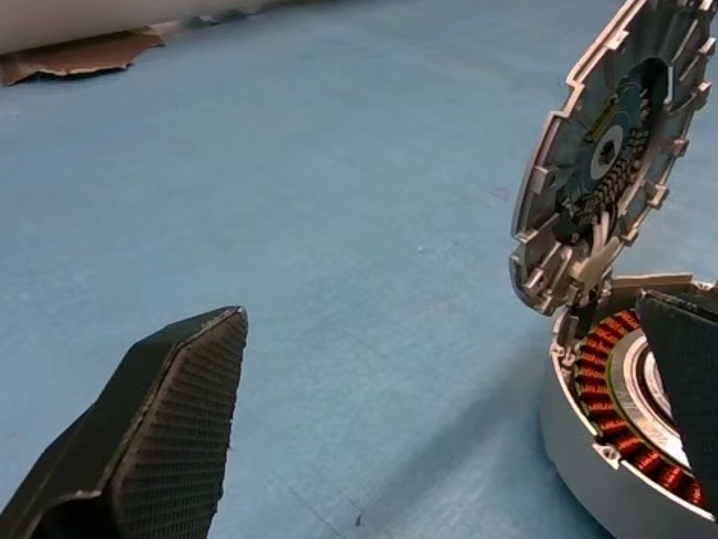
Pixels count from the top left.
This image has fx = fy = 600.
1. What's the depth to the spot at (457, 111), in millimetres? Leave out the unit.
370
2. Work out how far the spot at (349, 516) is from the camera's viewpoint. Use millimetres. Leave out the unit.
161
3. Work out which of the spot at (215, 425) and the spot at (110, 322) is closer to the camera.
spot at (215, 425)
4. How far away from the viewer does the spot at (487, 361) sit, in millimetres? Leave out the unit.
204
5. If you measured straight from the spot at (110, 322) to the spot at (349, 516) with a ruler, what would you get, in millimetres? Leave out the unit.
114
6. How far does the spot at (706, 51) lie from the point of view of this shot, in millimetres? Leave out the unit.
156
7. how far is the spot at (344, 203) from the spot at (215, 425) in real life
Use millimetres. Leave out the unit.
200
